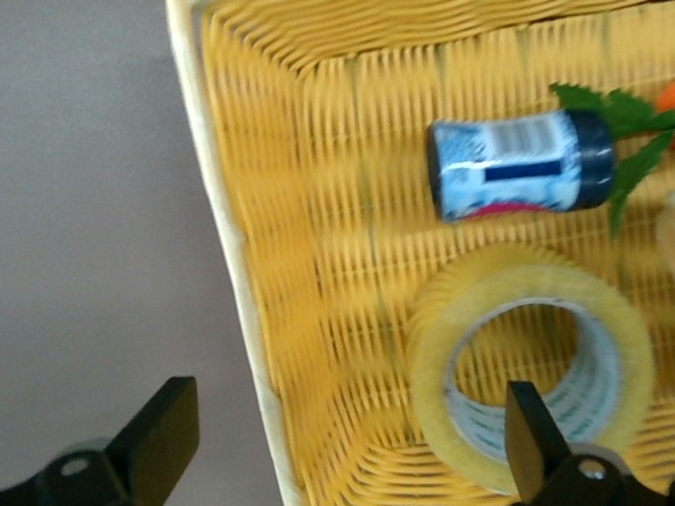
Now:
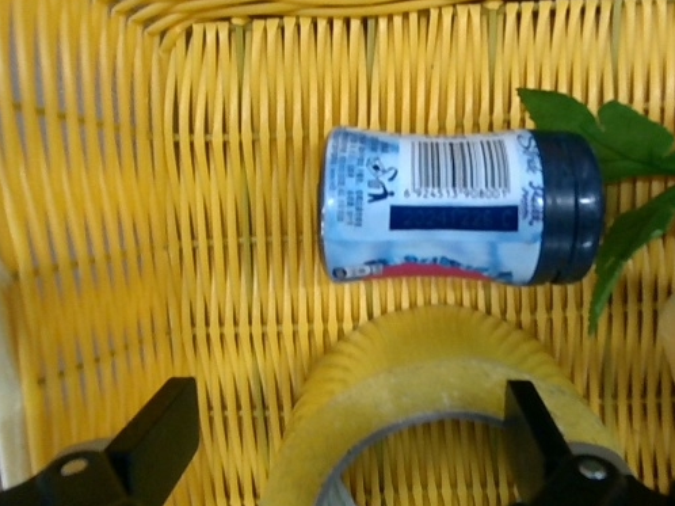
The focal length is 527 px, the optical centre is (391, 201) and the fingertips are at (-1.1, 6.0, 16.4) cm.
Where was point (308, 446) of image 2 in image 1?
[438, 337]
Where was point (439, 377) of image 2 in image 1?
[513, 280]
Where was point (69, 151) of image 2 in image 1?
[260, 156]
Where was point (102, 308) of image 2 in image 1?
[285, 260]
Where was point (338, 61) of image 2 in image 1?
[420, 75]
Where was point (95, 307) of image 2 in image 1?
[282, 259]
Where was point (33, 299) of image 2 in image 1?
[256, 253]
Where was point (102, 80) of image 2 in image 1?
[271, 106]
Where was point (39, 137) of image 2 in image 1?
[247, 148]
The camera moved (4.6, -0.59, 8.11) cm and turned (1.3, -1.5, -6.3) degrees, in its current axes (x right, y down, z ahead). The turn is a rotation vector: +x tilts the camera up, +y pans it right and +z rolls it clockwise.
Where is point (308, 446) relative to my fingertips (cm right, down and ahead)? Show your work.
Same point in image 1: (438, 337)
Lens distortion: small
With the camera's turn undone = (438, 337) rotated by (-1.3, 1.5, 6.3) degrees = (436, 355)
Shift in x = 436 − 308 = 128 px
Pixels from centre = 436 − 391 = 45 px
Depth = (focal length × move right − pixels from centre × move ahead) ÷ shift = (527 × 4.6 − 45 × 8.11) ÷ 128 = (2424.2 − 364.95) ÷ 128 = 2059.25 ÷ 128 = 16.1 cm
Right of the camera = (x − centre x) × depth ÷ focal length = (308 − 391) × 16.1 ÷ 527 = -2.5 cm
Down from the camera = (y − centre y) × depth ÷ focal length = (446 − 201) × 16.1 ÷ 527 = 7.5 cm
Offset = (right, down, depth) − fingertips = (-2.5, 7.5, 16.1) − (-1.1, 6.0, 16.4) = (-1.4, 1.5, -0.3) cm
Between the fingers? maybe
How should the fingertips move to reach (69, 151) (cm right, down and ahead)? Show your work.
Same point in image 1: (260, 156)
Lens distortion: small
With the camera's turn undone = (260, 156) rotated by (-1.3, 1.5, 6.3) degrees = (280, 155)
Shift in x = 280 − 69 = 211 px
Pixels from centre = 280 − 391 = -111 px
Depth = (focal length × move right − pixels from centre × move ahead) ÷ shift = (527 × 4.6 − (-111) × 8.11) ÷ 211 = (2424.2 − (-900.21)) ÷ 211 = 3324.41 ÷ 211 = 15.8 cm
Right of the camera = (x − centre x) × depth ÷ focal length = (69 − 391) × 15.8 ÷ 527 = -9.7 cm
Down from the camera = (y − centre y) × depth ÷ focal length = (151 − 201) × 15.8 ÷ 527 = -1.5 cm
Offset = (right, down, depth) − fingertips = (-9.7, -1.5, 15.8) − (-1.1, 6.0, 16.4) = (-8.6, -7.5, -0.6) cm
Between the fingers? no
